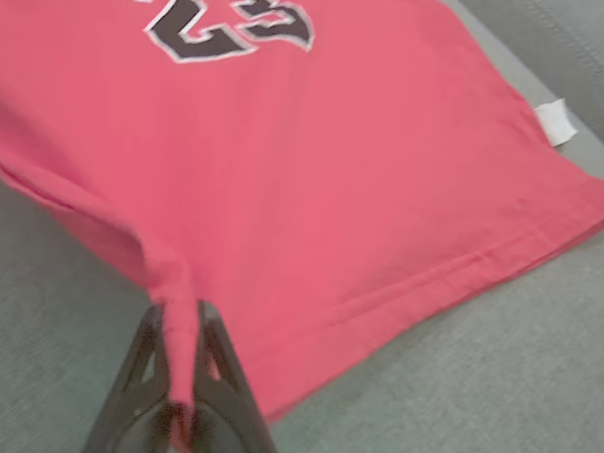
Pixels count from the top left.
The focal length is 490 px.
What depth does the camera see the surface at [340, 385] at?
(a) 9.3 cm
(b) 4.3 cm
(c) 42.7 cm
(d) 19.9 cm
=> d
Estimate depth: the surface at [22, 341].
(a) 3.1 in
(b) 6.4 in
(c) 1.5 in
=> b
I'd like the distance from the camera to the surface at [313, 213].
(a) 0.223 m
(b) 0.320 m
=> a
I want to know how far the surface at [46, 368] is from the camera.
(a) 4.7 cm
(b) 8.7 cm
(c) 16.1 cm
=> c
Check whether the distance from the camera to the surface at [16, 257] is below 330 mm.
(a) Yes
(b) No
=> a
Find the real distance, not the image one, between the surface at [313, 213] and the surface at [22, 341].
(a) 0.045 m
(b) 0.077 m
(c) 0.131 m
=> c
